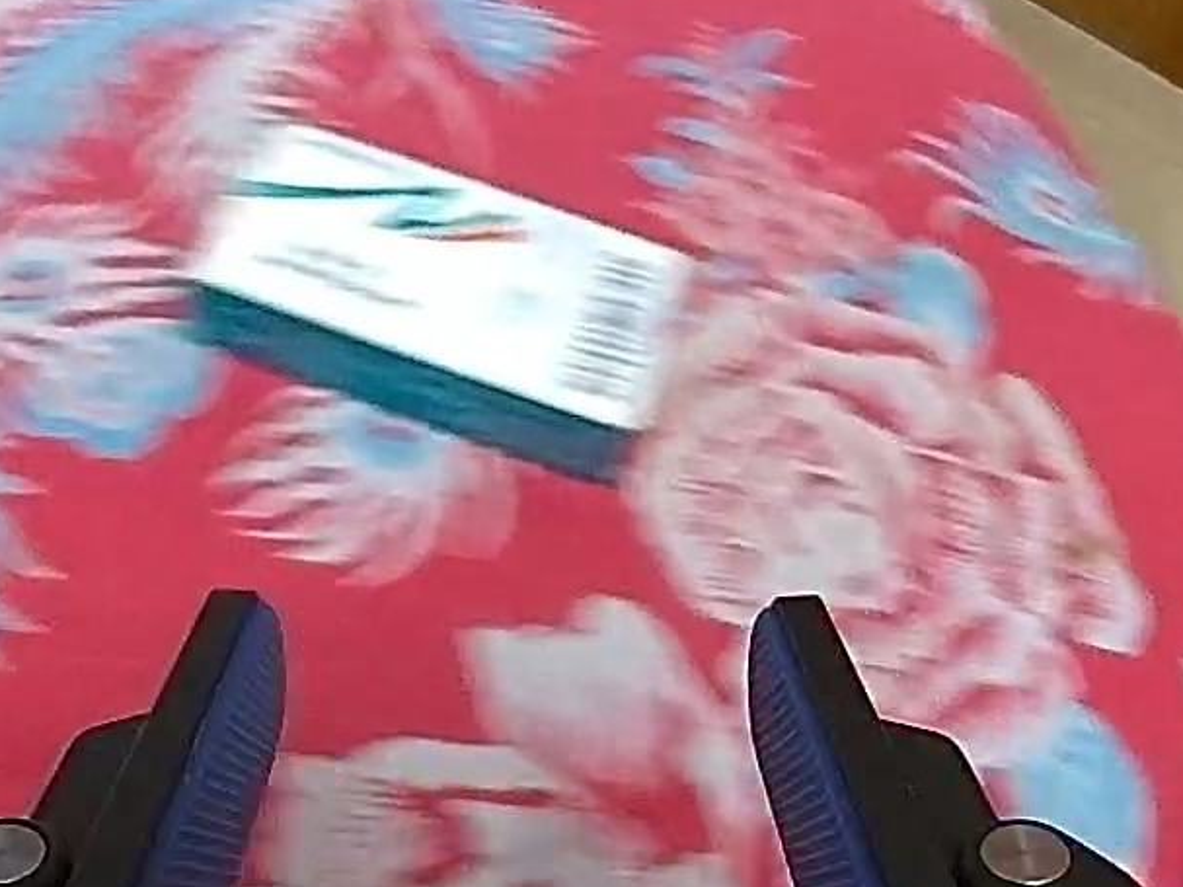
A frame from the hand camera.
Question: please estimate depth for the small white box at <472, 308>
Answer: The distance from the camera to the small white box at <472, 308> comes out to 22.9 centimeters.

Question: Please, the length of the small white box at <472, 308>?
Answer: The span of the small white box at <472, 308> along its longest direction is 9.3 centimeters.

